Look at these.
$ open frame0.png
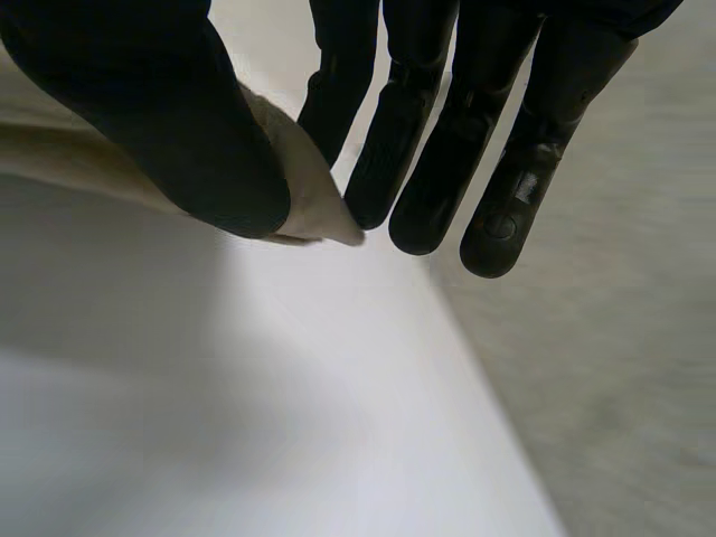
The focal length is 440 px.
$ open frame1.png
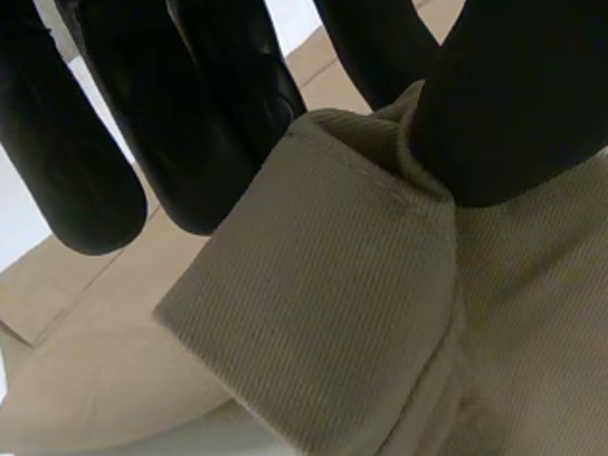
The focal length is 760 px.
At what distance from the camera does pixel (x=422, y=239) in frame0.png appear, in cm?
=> 13.1 centimetres
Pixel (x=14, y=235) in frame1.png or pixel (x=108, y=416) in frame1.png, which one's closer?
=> Pixel (x=108, y=416) in frame1.png
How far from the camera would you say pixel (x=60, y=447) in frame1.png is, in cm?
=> 32.0 centimetres
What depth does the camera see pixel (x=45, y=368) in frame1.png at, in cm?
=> 35.9 centimetres
